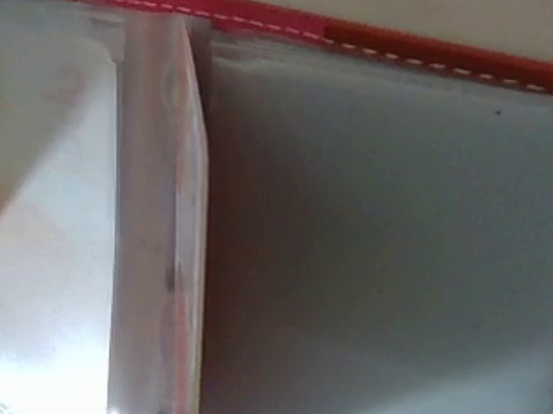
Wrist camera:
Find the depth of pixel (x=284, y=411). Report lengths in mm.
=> 124 mm
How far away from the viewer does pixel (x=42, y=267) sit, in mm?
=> 136 mm
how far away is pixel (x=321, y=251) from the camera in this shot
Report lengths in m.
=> 0.111 m
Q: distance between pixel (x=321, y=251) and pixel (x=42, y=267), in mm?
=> 58 mm
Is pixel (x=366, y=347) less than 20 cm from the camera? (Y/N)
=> Y
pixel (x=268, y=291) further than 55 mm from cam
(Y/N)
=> Y
